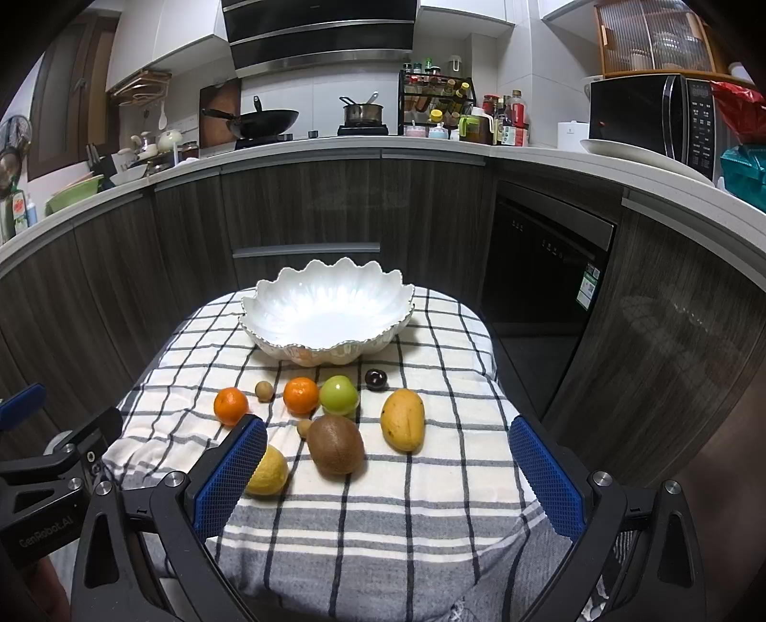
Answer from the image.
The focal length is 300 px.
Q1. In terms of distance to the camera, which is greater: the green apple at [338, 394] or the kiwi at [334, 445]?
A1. green apple

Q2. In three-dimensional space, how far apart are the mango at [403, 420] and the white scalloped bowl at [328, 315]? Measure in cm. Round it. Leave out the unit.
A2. 28

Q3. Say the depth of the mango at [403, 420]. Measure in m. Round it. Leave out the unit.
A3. 0.31

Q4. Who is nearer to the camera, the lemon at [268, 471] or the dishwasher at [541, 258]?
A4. lemon

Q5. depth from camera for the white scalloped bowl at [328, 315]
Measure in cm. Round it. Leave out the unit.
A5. 53

